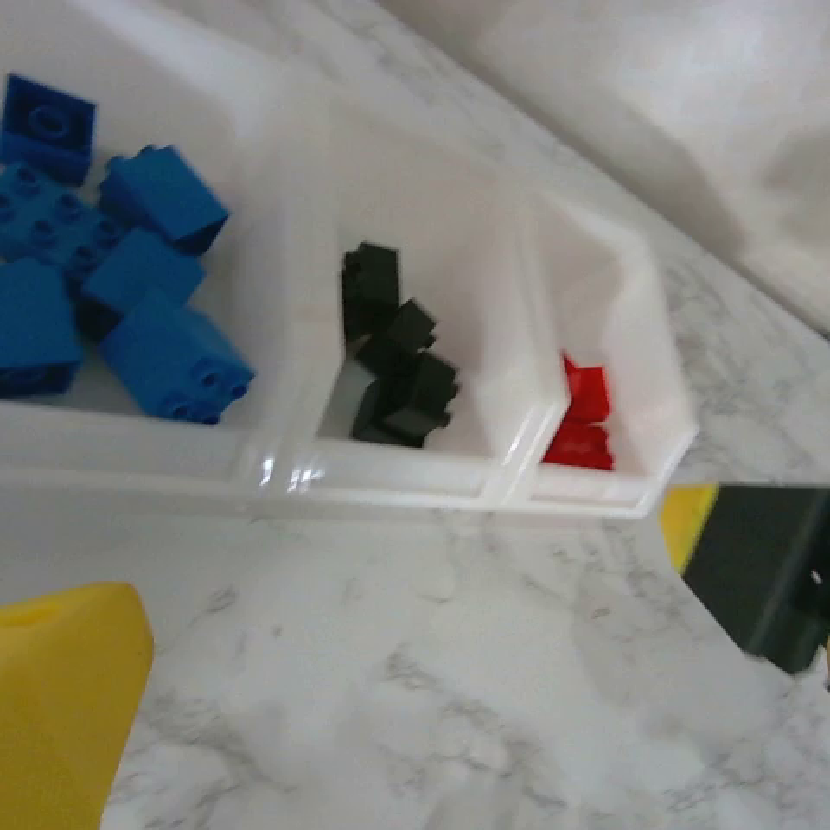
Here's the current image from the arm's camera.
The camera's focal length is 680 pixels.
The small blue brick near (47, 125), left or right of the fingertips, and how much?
left: 18.3 centimetres
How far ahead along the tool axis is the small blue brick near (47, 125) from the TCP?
22.5 centimetres
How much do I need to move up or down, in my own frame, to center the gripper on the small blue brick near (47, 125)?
up: 4.0 centimetres
